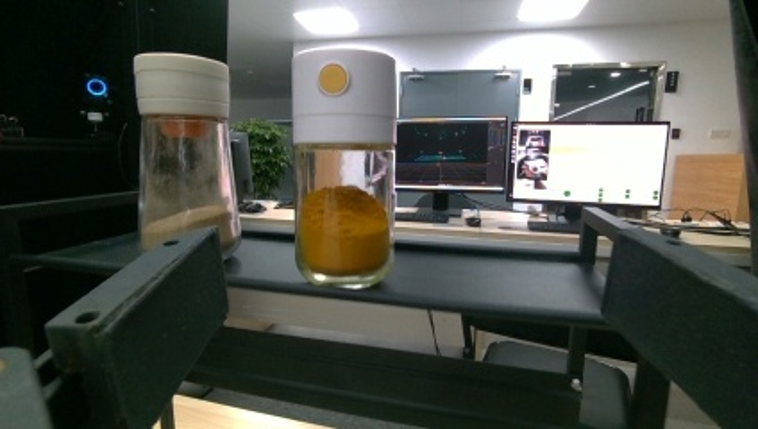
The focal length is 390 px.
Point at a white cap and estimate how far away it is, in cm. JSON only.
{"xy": [345, 111], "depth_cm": 21.4}
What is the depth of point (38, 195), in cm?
121.2
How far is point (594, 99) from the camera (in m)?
3.288
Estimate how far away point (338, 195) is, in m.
0.215
